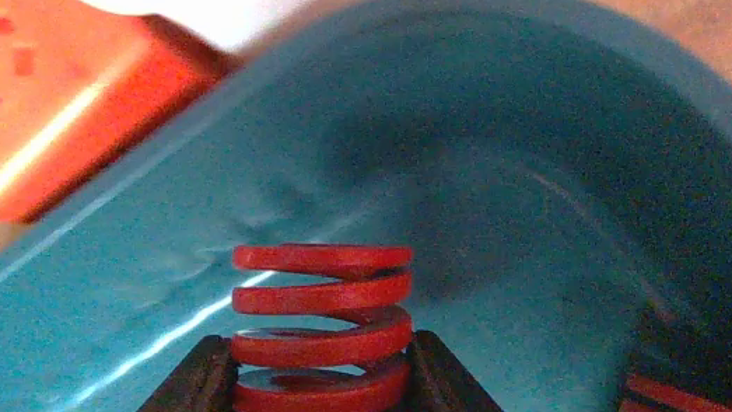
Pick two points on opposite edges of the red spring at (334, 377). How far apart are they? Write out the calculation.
Real size ≈ 2.5 cm
Opposite edges: (240, 376), (407, 378)
Size in the image = √((407 - 240)² + (378 - 376)²) = 167 px
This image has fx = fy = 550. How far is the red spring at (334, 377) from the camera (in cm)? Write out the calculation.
Depth = focal length · real size / size in the image = 550 · 2.5 / 167 = 8.2 cm
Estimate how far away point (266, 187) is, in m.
0.122
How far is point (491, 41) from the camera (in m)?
0.092
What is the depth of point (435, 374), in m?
0.074
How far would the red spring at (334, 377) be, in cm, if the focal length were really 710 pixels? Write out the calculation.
Depth = focal length · real size / size in the image = 710 · 2.5 / 167 = 10.6 cm
